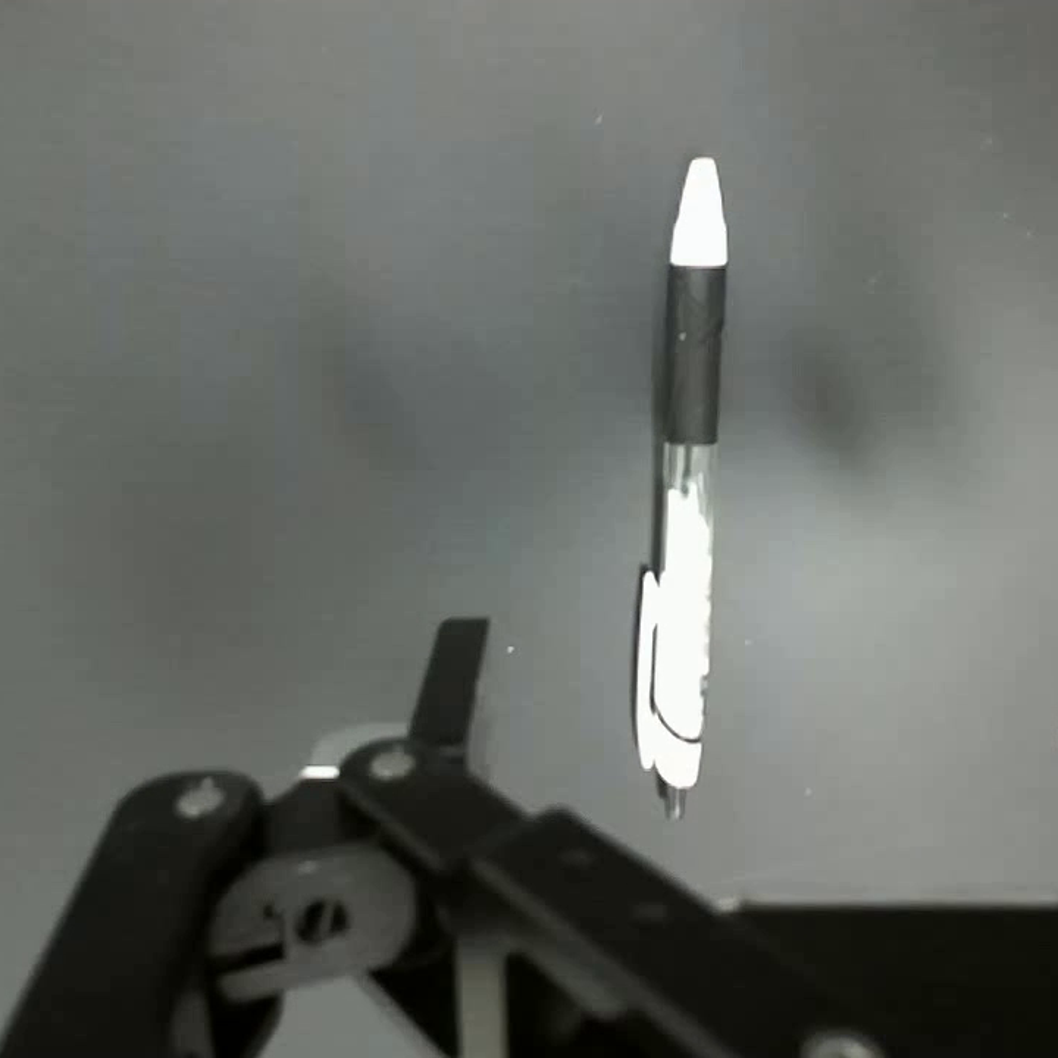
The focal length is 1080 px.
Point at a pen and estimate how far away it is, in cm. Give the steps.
Pixel: (675, 585)
Endpoints: (665, 814), (693, 161)
Size in the image = √((693 − 665)² + (814 − 161)²) = 654 px
Physical size ≈ 14.2 cm
Depth = focal length × physical size ÷ size in the image = 1080 × 14.2 ÷ 654 = 23.4 cm
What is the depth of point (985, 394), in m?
0.223
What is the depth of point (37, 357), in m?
0.216
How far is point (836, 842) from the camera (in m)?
0.252
